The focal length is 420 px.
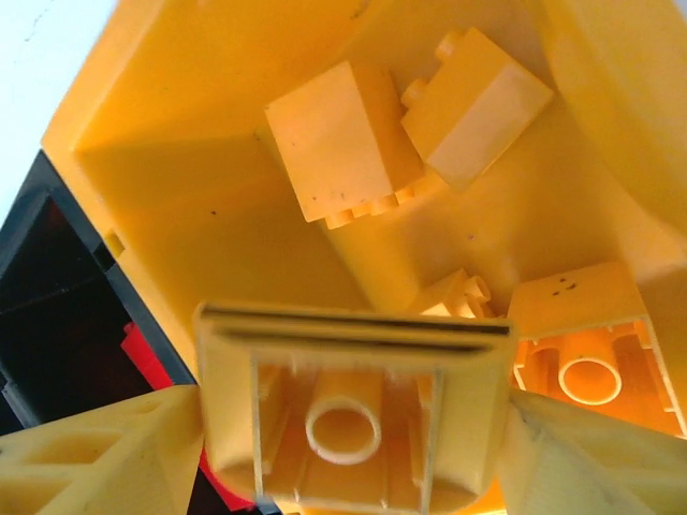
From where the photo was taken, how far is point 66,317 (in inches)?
7.94

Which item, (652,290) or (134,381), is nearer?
(652,290)

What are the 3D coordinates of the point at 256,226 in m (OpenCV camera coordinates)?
(-0.029, -0.010, 0.143)

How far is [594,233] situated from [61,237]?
0.178m

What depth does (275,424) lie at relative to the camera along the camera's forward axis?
3.14 inches

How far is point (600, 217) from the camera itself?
0.405 ft

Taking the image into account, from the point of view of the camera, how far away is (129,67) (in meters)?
0.094

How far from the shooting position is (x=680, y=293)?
0.394ft

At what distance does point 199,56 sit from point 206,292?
2.41 inches

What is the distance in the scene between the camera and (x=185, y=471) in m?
0.086

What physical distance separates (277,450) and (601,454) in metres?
0.057

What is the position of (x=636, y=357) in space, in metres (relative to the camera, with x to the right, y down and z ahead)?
(0.074, 0.025, 0.105)

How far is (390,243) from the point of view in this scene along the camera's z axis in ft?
0.513

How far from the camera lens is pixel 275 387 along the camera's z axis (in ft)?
0.252

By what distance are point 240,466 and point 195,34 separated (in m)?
0.095

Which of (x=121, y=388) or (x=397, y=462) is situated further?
(x=121, y=388)
